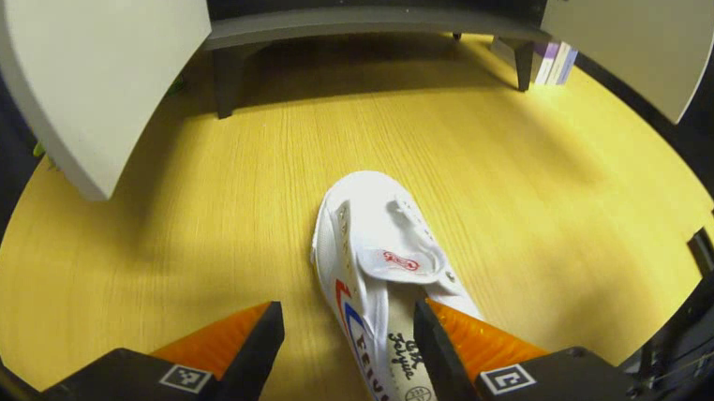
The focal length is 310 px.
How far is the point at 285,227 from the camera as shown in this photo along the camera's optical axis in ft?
0.841

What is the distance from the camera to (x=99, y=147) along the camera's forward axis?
10.0cm

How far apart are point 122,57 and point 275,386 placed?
0.258 m

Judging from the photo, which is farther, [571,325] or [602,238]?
[602,238]

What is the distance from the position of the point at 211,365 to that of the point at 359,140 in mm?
291

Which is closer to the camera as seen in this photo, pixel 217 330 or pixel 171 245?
pixel 217 330

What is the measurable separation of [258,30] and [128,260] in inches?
11.47

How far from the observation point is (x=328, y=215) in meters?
0.229

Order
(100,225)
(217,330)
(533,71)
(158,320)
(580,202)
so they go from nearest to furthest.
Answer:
(217,330) → (158,320) → (100,225) → (580,202) → (533,71)

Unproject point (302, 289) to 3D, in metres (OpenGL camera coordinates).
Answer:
(-0.042, -0.080, -0.222)

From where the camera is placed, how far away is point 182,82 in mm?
384

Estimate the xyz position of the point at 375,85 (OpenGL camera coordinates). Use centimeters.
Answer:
(2.7, 18.7, -40.1)

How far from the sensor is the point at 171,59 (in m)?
0.167

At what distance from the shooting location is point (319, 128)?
1.114ft

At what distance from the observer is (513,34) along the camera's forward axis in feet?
0.989

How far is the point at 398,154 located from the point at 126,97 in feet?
0.863

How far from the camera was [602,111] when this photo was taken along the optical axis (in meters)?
0.417
